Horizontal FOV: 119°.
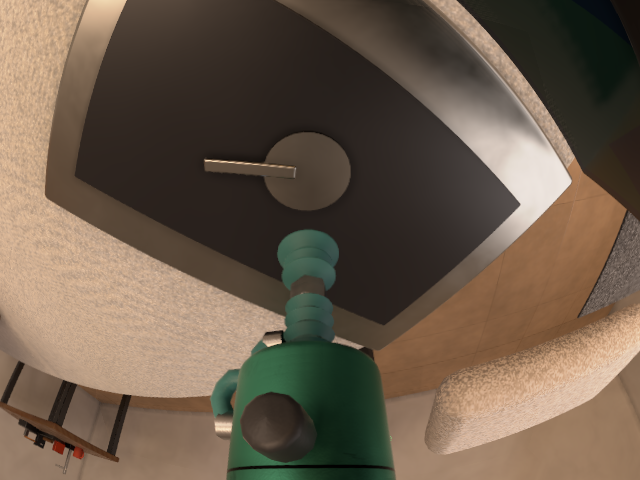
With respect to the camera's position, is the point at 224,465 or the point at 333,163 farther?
the point at 224,465

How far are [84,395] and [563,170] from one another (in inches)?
159.19

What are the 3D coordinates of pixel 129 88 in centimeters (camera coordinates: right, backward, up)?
(-13.0, -16.4, 10.3)

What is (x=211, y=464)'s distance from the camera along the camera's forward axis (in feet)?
6.673

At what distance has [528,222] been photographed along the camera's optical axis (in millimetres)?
246

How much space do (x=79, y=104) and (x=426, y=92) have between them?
0.252 meters

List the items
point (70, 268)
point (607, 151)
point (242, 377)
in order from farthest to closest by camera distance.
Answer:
point (70, 268) → point (607, 151) → point (242, 377)

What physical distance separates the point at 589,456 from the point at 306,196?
290.9cm

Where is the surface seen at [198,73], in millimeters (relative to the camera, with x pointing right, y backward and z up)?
(-77, -164, 105)

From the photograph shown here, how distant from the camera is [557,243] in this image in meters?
1.309

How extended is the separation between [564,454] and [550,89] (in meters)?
2.766

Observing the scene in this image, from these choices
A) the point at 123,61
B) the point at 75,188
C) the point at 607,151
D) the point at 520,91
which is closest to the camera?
the point at 607,151

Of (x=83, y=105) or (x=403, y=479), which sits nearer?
(x=83, y=105)

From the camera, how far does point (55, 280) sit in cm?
29.7

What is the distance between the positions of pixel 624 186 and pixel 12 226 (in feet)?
1.912

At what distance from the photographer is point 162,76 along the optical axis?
0.162 meters

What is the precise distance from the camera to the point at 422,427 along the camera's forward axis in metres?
2.008

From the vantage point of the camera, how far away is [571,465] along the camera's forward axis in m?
1.309

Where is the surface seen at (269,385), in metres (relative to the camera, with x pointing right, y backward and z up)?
(-0.011, -0.061, -0.032)

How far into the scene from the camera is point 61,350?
41.3 centimetres

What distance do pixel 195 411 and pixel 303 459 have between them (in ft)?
10.314

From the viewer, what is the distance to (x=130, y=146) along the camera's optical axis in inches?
7.46
